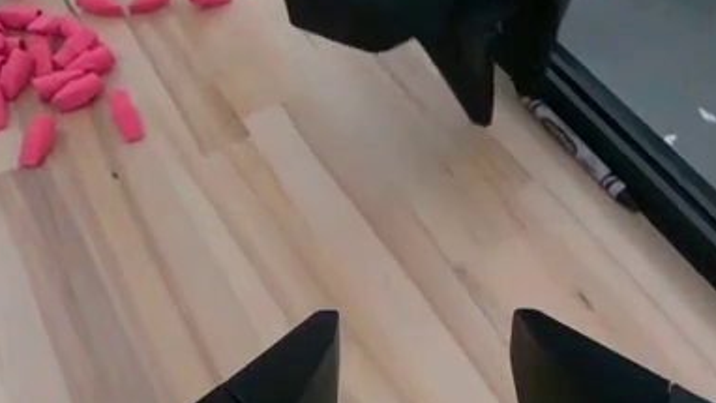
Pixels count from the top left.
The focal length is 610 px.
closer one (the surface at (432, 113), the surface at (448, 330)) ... the surface at (448, 330)
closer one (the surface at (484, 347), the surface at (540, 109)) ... the surface at (484, 347)
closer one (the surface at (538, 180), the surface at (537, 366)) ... the surface at (537, 366)
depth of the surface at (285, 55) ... 13.7 in
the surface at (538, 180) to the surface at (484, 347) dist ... 4.0 in
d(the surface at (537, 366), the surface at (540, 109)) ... 10.5 in
